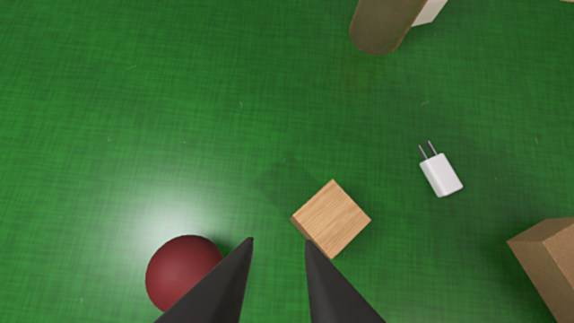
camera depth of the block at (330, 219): 25.2 cm
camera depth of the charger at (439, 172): 30.3 cm
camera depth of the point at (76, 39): 34.3 cm
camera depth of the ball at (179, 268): 22.0 cm
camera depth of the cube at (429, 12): 35.6 cm
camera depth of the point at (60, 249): 27.9 cm
